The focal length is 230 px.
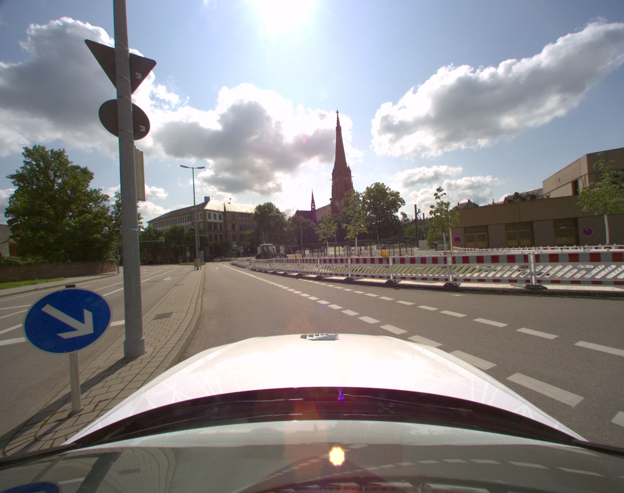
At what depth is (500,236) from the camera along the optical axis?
20223 mm

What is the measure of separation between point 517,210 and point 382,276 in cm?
1768

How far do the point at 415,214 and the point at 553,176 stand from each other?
13753 millimetres

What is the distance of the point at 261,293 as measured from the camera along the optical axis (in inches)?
337

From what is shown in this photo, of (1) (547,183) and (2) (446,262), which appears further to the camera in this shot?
(1) (547,183)

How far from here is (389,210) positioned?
224ft

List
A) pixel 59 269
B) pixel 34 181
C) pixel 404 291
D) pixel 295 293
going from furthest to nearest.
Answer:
pixel 34 181, pixel 59 269, pixel 295 293, pixel 404 291

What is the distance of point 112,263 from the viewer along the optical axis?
4699 centimetres

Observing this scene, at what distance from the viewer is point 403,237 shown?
24671 mm

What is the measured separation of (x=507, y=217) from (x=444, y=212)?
898 cm

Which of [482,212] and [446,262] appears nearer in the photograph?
[446,262]

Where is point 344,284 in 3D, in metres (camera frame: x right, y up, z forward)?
(1.19, -1.67, 10.01)

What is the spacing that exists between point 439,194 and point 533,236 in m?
10.3

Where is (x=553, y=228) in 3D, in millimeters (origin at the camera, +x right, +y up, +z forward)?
(18807, 1321, 18536)

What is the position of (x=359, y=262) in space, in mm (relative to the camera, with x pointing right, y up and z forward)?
(1969, -775, 10725)

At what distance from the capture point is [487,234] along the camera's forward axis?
20.9 meters

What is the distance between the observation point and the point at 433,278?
8.52 meters

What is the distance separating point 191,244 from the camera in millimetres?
76979

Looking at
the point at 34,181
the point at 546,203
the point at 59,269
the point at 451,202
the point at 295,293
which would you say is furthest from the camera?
the point at 34,181

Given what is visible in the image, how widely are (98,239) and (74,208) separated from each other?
11.2 meters

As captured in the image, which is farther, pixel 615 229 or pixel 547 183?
pixel 547 183

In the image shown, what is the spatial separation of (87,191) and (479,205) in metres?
60.1

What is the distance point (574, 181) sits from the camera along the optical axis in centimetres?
1982
